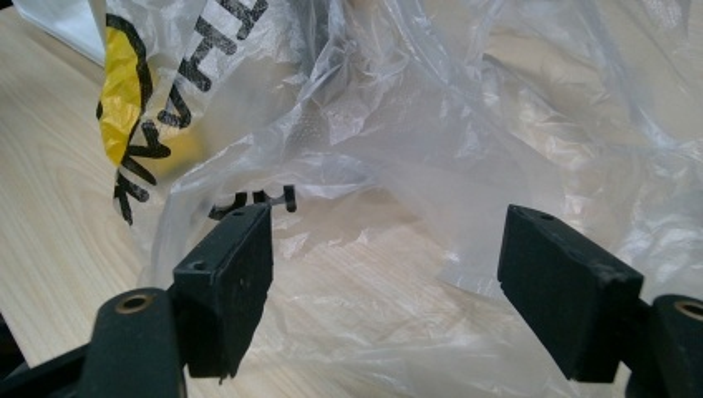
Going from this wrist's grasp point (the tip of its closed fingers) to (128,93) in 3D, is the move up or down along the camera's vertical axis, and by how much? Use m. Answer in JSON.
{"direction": "up", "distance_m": 0.060}

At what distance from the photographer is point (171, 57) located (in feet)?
0.586

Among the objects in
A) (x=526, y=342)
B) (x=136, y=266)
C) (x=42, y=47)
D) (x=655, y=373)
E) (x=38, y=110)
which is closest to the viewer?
(x=655, y=373)

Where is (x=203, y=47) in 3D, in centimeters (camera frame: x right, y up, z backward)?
(-7.3, 7.5, -17.7)

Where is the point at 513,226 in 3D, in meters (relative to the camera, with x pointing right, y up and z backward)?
(0.044, -0.007, -0.097)

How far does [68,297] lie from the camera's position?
198mm

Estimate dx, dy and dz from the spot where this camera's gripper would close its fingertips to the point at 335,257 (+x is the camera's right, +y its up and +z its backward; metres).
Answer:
(-0.017, -0.026, -0.084)

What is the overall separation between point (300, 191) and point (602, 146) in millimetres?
195

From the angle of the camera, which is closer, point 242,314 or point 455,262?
point 242,314

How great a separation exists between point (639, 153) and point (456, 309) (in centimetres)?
16.2

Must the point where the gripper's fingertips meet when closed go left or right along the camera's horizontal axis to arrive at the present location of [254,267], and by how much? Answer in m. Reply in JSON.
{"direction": "left", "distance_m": 0.031}

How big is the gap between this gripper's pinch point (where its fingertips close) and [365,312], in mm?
79

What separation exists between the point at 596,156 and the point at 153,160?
0.261m

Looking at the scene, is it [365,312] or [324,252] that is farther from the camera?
[324,252]

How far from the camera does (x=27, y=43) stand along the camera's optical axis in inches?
16.33

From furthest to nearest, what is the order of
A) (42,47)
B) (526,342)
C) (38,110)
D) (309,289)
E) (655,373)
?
(42,47)
(38,110)
(309,289)
(526,342)
(655,373)

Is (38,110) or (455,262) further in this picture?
(38,110)

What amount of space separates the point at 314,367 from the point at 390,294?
0.162 feet

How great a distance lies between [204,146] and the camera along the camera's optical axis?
0.190 metres

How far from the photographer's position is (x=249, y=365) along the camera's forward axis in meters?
0.166

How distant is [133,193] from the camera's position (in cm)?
19.5

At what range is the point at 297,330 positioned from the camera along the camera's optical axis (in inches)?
6.82

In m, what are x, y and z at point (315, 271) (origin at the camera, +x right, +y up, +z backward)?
(-0.019, -0.039, -0.192)

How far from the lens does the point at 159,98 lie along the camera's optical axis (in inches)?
7.13

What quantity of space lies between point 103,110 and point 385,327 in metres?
0.182

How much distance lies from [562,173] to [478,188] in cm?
5.9

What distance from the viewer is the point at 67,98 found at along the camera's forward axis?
33.0 centimetres
